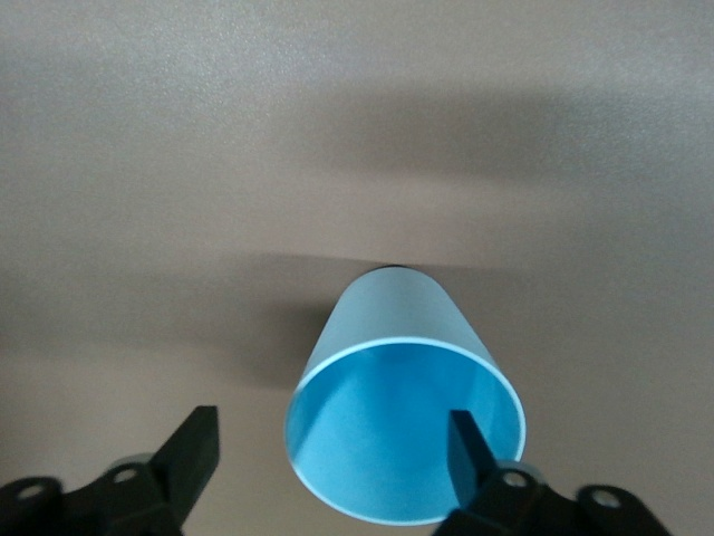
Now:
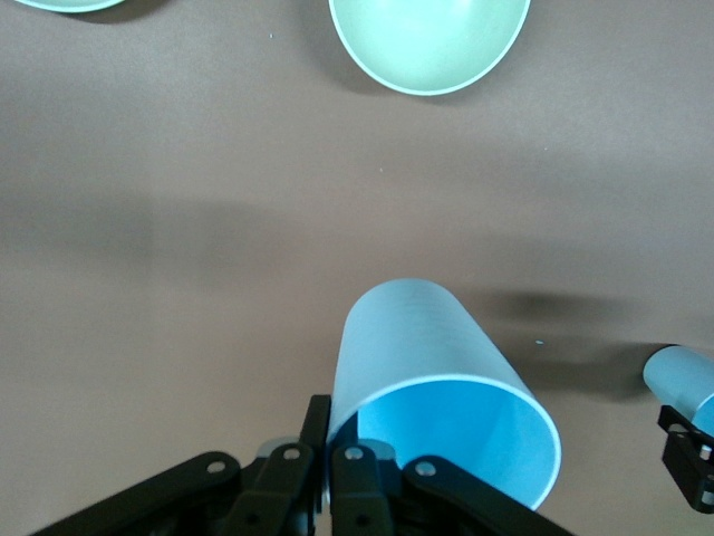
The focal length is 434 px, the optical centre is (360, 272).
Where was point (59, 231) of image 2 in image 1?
[244, 356]
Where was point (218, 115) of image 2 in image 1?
[561, 147]
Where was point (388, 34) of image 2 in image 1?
out of view
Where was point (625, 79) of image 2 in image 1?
out of view
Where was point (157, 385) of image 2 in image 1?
out of view
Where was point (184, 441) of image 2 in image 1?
out of view
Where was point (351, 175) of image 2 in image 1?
out of view
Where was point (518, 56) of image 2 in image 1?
out of view
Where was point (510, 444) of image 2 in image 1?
moved
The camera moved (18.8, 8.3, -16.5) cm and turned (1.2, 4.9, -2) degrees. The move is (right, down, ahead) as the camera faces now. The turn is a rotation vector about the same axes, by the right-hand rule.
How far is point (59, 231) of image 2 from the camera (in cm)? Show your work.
Same point in image 1: (244, 356)
Lens distortion: small
Corrected for the turn = (244, 356) rotated by (-1.2, -4.9, 2) degrees = (199, 363)
Disparity in x = 199 - 59 = 140 px
Pixels from centre = 199 - 360 = -161 px
Depth = (focal length × move right - pixels from centre × move ahead) / disparity = (434 × 18.8 - (-161) × (-16.5)) / 140 = (8159.2 - 2656.5) / 140 = 5502.7 / 140 = 39.3 cm
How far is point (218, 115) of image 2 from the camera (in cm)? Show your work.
Same point in image 1: (561, 147)
Lens distortion: small
Corrected for the turn = (561, 147) rotated by (-1.2, -4.9, 2) degrees = (520, 167)
Disparity in x = 520 - 218 = 302 px
Pixels from centre = 520 - 360 = 160 px
Depth = (focal length × move right - pixels from centre × move ahead) / disparity = (434 × 18.8 - 160 × (-16.5)) / 302 = (8159.2 - (-2640)) / 302 = 10799.2 / 302 = 35.8 cm
